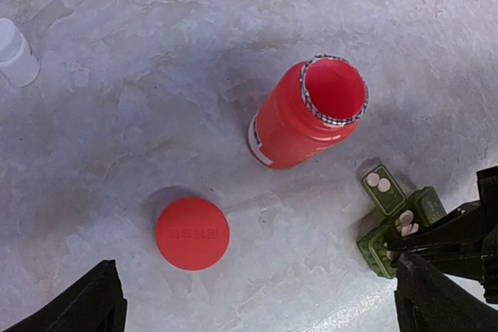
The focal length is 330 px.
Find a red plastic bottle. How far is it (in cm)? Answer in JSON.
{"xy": [314, 108], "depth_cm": 16.5}
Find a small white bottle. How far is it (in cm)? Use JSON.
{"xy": [5, 43], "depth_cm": 17.7}
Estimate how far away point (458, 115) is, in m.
0.33
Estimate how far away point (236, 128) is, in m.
0.26
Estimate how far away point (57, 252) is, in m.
0.20
